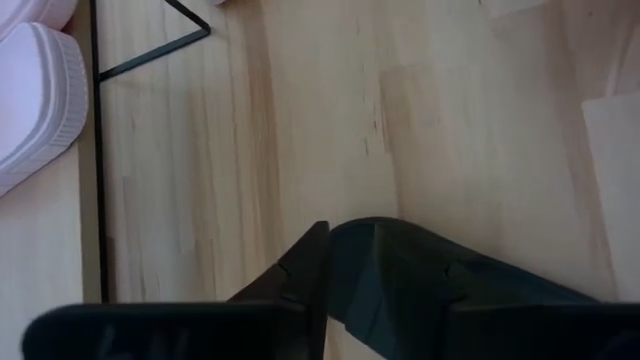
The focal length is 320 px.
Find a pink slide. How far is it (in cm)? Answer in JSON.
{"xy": [43, 84], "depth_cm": 19.1}
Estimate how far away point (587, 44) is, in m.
0.23
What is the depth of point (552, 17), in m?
0.24
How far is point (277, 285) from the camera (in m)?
0.06
